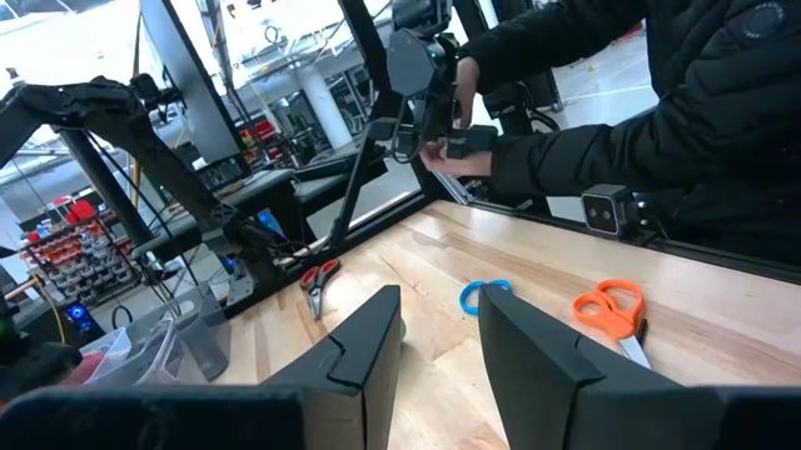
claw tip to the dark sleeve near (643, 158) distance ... 37.0 cm
